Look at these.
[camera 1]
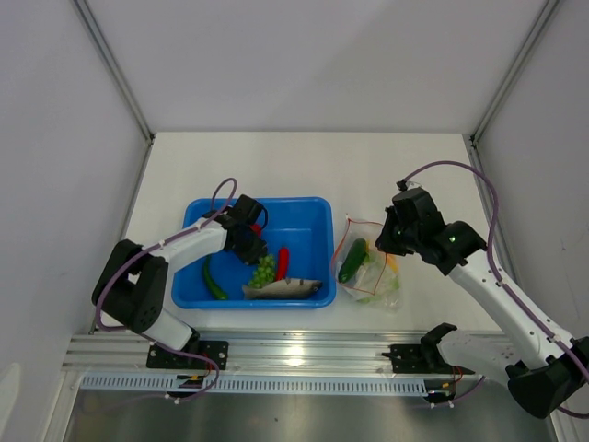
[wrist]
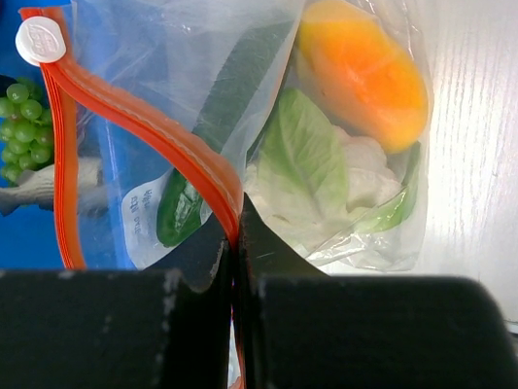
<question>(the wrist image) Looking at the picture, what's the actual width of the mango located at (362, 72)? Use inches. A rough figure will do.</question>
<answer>3</answer>
